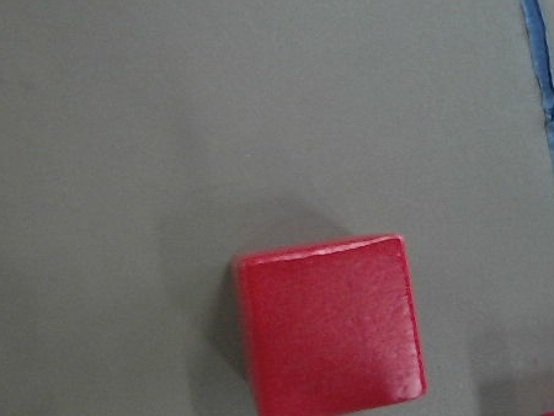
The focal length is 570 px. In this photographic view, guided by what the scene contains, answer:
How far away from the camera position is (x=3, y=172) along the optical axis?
8.05 inches

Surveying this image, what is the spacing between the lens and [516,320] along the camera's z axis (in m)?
0.227

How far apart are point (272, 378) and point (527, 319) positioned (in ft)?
0.395

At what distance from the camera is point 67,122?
8.21 inches

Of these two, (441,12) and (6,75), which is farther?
(441,12)

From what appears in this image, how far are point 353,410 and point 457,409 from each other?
2.99 inches

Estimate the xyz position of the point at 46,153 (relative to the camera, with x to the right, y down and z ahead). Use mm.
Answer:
(-83, -20, 207)

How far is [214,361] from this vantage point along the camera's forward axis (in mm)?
211

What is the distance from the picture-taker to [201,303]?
8.32 inches

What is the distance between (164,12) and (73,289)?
0.107m

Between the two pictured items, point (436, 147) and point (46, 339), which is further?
point (436, 147)

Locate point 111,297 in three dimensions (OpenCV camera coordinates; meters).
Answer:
(-0.060, 0.032, 0.207)

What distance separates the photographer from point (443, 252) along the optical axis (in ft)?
0.738

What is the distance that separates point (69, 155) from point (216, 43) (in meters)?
0.068

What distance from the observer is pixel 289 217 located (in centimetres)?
21.8

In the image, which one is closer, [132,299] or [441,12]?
[132,299]

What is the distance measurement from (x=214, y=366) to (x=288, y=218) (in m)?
0.061

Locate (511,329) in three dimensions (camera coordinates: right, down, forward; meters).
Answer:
(0.093, 0.048, 0.227)

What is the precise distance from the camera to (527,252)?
230 mm

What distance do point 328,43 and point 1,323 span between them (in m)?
0.158

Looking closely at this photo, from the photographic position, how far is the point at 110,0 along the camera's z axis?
213mm
